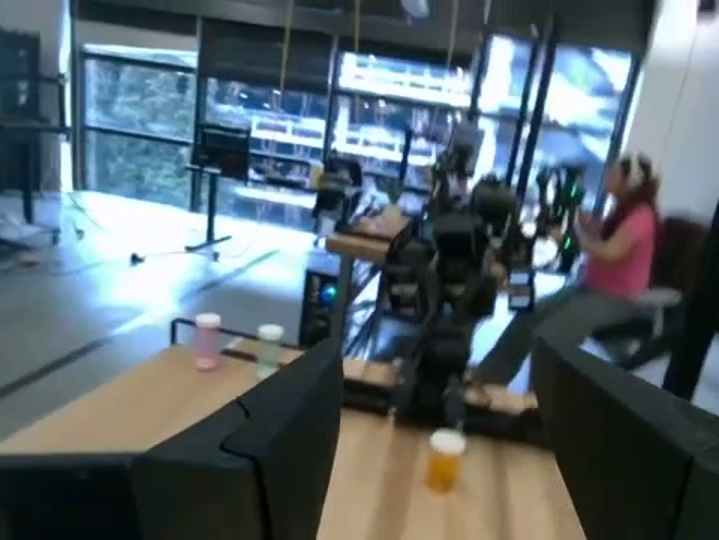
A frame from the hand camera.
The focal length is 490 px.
<question>I want to know how far the surface at <111, 332> is from the camera. (in feet) No need to be exact. Use a full sentence.</question>
<answer>The surface at <111, 332> lies at roughly 9 feet from the camera.</answer>
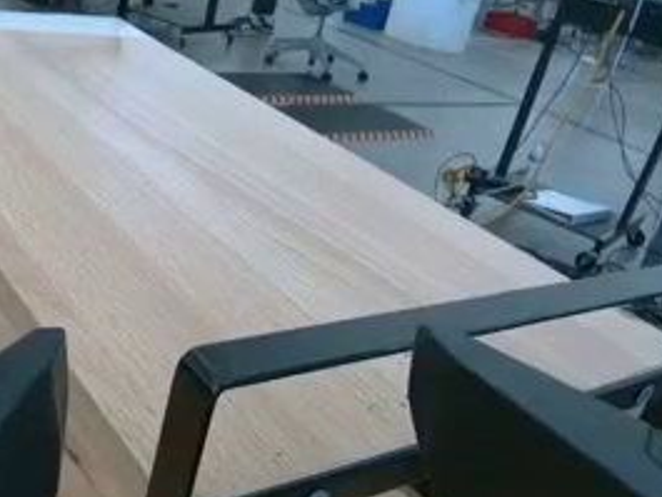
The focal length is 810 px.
<question>I want to know how far the surface at <398, 53> is from the camera. (in feet) No need to be exact. Use a full sentence.</question>
<answer>The surface at <398, 53> lies at roughly 19 feet from the camera.</answer>
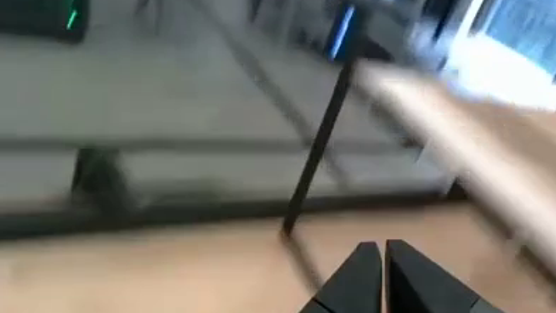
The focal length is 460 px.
<question>I want to know how far the surface at <51, 87> is from the camera. (in feet) No need to be exact. Use a full sentence.</question>
<answer>The surface at <51, 87> lies at roughly 7 feet from the camera.</answer>
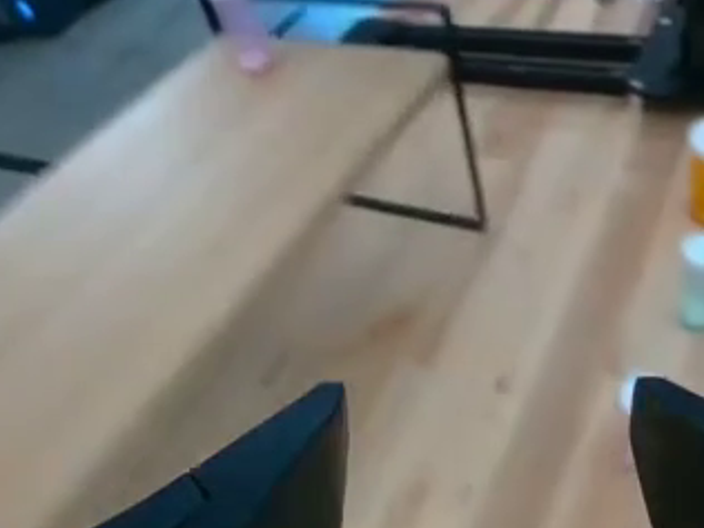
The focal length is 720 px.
<question>I want to know how far the surface at <558, 183> is from the camera. (in feet) No need to be exact. Use a full sentence.</question>
<answer>The surface at <558, 183> lies at roughly 2 feet from the camera.</answer>
